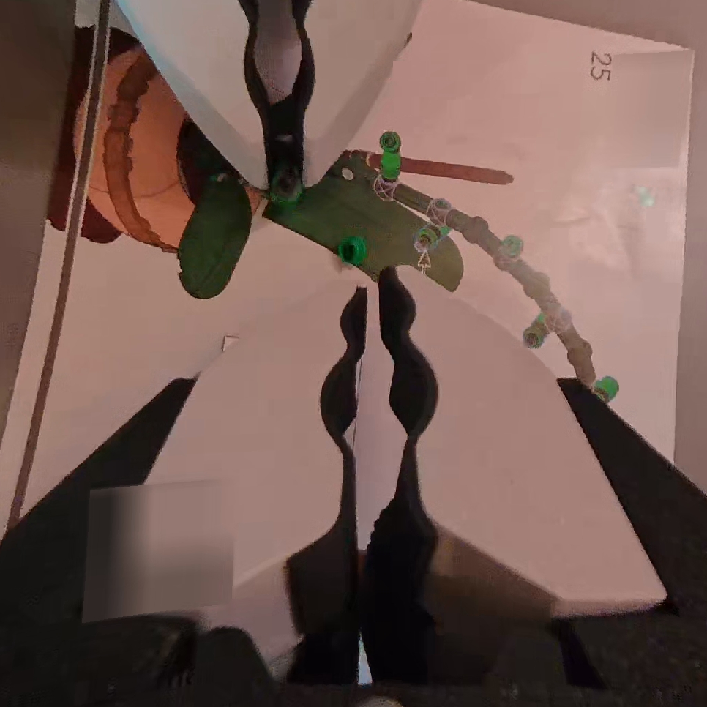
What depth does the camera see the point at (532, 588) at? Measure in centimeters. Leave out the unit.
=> 6.5
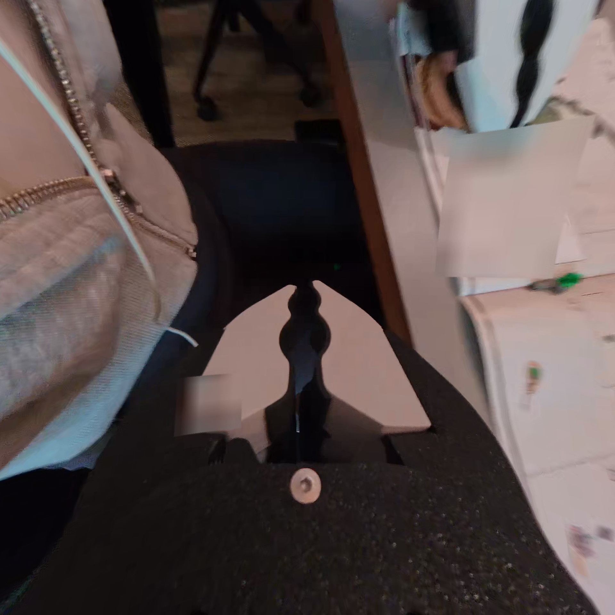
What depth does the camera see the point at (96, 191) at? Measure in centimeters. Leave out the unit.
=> 11.8
